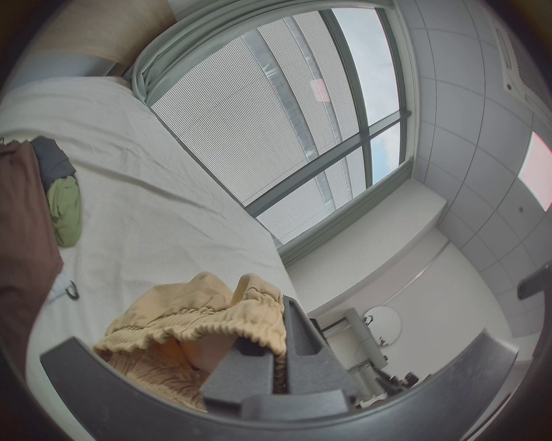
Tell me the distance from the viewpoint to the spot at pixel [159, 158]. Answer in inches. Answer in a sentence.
From the viewpoint of this photo, the spot at pixel [159, 158] is 22 in away.
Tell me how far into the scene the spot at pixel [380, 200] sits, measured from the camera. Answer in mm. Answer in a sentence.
The z-distance from the camera to the spot at pixel [380, 200] is 2039 mm.
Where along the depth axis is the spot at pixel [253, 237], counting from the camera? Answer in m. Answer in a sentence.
From the lens, the spot at pixel [253, 237] is about 1.13 m away.
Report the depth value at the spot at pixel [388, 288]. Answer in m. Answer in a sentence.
Relative to the camera, the spot at pixel [388, 288] sits at a depth of 1.91 m.
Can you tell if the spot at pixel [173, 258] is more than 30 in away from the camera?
No.
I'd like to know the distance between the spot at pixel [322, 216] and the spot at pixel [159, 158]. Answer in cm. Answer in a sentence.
Taking depth into account, the spot at pixel [322, 216] and the spot at pixel [159, 158] are 186 cm apart.
